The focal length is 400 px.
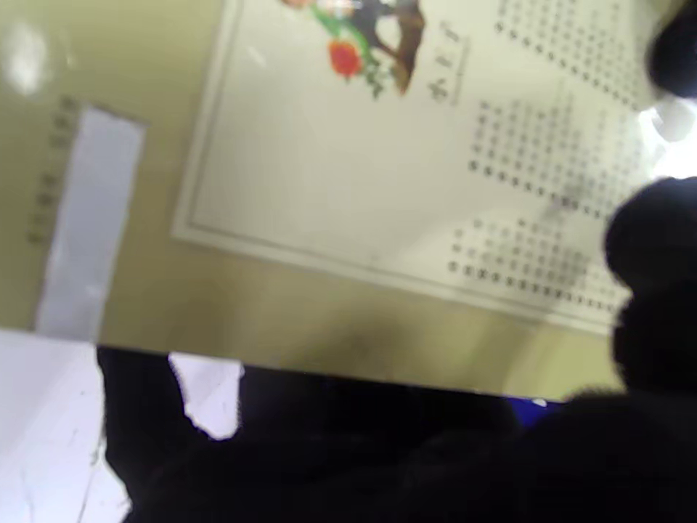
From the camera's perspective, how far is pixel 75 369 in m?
0.154

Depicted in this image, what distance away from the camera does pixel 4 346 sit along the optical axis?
13.0 centimetres

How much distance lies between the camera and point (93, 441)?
16.2cm

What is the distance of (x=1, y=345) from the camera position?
0.129 m

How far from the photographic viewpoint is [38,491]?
14.2 cm
